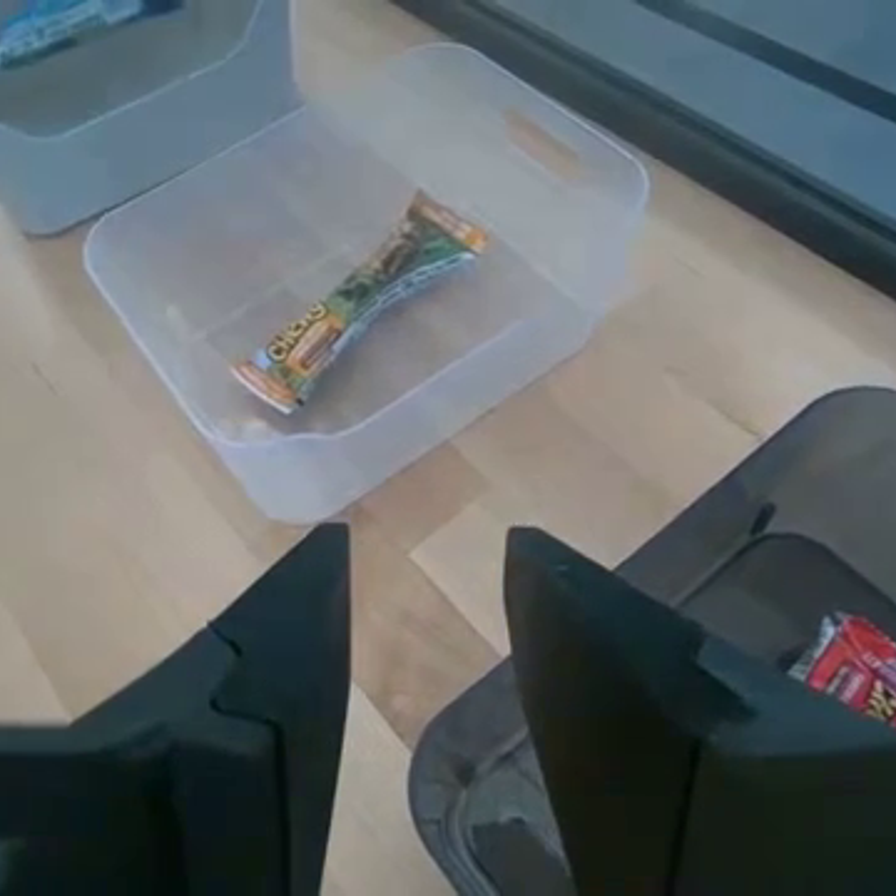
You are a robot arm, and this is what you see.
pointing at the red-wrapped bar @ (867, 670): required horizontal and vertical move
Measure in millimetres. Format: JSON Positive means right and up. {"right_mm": 151, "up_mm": -96}
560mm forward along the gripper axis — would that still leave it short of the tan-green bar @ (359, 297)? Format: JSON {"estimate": false}
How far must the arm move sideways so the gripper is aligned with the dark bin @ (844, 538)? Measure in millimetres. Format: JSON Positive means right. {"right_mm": 175}
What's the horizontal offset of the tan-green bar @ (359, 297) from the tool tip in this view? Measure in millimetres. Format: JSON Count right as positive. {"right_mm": -4}
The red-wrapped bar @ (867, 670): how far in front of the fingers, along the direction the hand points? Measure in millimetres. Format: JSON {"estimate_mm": 112}
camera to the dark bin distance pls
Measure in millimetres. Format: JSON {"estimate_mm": 297}
